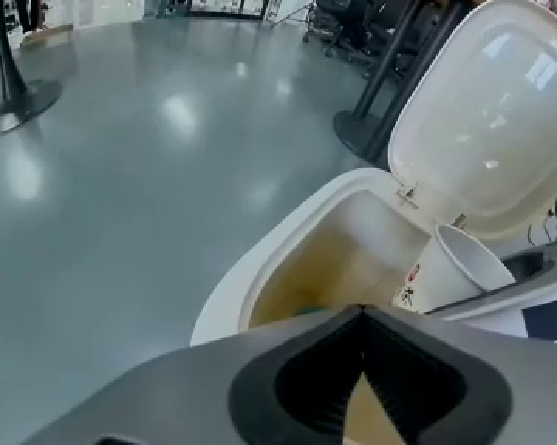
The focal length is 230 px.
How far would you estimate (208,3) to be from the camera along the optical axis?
200.3 centimetres

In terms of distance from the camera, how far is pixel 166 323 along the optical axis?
1.614ft

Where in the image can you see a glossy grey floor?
(93,159)

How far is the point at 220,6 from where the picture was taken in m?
2.075

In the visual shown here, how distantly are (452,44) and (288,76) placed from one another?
4.601ft

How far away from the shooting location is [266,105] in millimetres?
1049

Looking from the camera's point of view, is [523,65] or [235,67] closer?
[523,65]

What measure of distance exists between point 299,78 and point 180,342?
4.850ft

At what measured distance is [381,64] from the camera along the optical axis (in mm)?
908

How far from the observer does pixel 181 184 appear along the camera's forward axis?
27.84 inches

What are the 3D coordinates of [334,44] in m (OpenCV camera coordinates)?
(0.442, -1.750, 1.859)

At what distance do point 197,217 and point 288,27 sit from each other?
275.9 centimetres

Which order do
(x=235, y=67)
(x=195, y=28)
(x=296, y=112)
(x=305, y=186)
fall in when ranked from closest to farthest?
1. (x=305, y=186)
2. (x=296, y=112)
3. (x=235, y=67)
4. (x=195, y=28)

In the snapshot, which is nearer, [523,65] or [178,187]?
[523,65]

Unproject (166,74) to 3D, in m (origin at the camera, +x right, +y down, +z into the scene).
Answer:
(-0.616, -0.713, 1.074)

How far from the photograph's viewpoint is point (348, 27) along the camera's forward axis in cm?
174.7

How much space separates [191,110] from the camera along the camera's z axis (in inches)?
36.57

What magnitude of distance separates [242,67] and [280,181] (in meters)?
0.961
